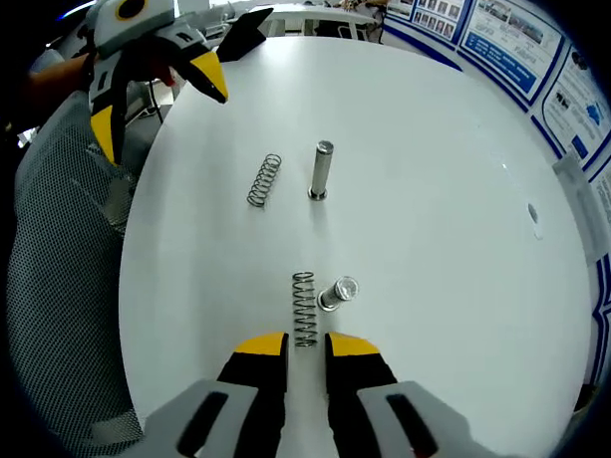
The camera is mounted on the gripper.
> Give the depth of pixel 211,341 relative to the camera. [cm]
Roughly 12.6 centimeters.
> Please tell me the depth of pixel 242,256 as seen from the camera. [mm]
Roughly 155 millimeters.
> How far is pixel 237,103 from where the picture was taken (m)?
Roughly 0.246 meters.
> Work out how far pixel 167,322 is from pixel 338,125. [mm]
Roughly 264 millimeters.
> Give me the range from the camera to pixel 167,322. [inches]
Roughly 5.1 inches.
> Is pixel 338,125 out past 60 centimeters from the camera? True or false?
False.
